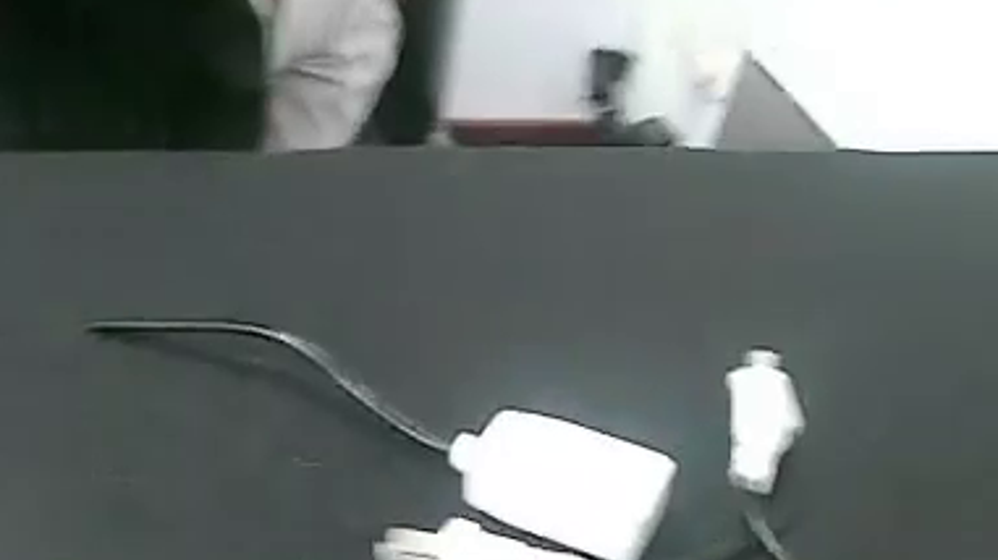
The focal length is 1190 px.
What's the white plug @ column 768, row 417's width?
0.021 metres

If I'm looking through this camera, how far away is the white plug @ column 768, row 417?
0.351 metres

